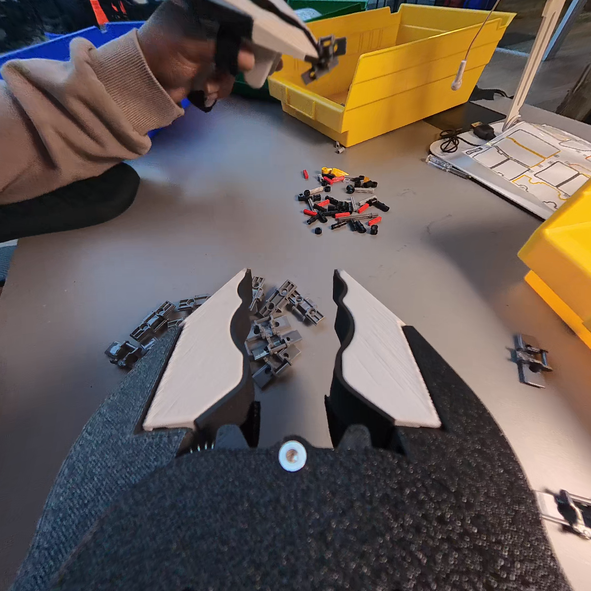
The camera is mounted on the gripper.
Distance of the white printed sheet at pixel x=527, y=166 from camera < 0.2 metres?
No.
From where this photo was taken, how far away is the grey table at pixel x=223, y=198 in meters? Tell me briefly.
The grey table at pixel x=223, y=198 sits about 0.307 metres away.
Looking at this photo, what's the depth of the spot at x=211, y=435 in meters? Tell me briefly.
It's 0.065 metres away.
